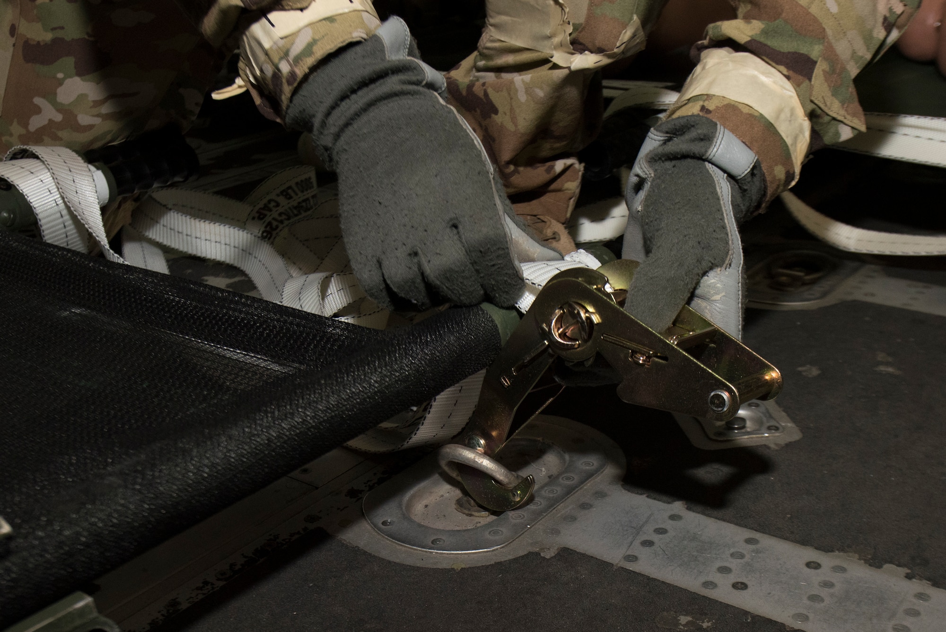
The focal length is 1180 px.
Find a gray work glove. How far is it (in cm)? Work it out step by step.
Position in the image: (411, 179)
Edge pixels: (340, 51), (479, 301)
Size in pixels = √((479 − 340)² + (301 − 51)²) = 286 px
Physical size ≈ 18.0 cm
Distance from the camera = focal length × physical size ÷ size in pixels = 1180 × 18.0 ÷ 286 = 74.3 cm
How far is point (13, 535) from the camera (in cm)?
55.3
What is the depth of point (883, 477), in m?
0.84
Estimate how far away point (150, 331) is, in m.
0.77
